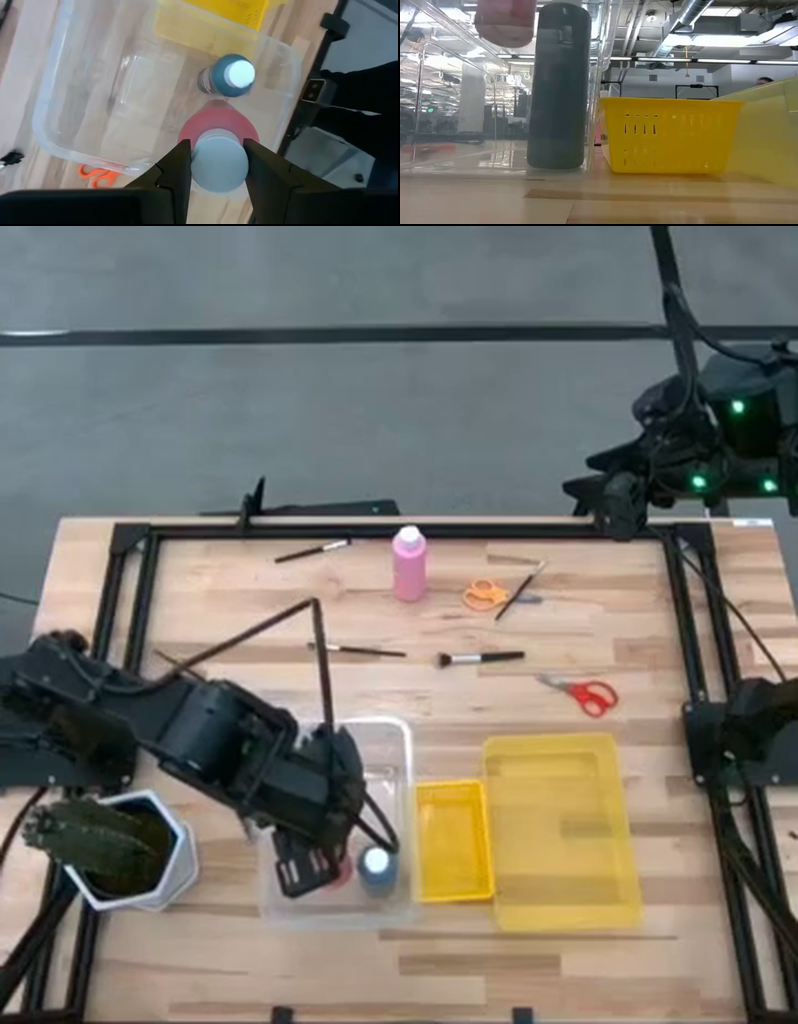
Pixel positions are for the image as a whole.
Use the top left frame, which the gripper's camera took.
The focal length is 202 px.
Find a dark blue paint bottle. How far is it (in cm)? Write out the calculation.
Location: (229, 74)
Edge pixels: (226, 55), (226, 96)
Span in the image = 96 - 55 = 41 px
Real span ≈ 4.5 cm
Depth = focal length · real span / span in the image = 202 · 4.5 / 41 = 22.2 cm
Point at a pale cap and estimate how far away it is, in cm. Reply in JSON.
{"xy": [217, 163], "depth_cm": 9.3}
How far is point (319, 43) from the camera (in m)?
0.384
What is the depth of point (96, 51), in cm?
33.4
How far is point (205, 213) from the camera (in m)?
0.399
